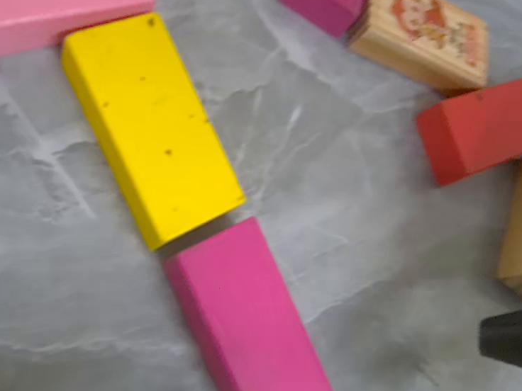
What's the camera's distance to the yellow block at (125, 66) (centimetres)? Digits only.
13.6

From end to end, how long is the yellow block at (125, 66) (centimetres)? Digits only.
6.0

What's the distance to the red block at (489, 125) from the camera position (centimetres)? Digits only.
19.4

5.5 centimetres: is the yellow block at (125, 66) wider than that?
No

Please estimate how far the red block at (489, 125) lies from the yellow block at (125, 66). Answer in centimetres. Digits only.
14.7

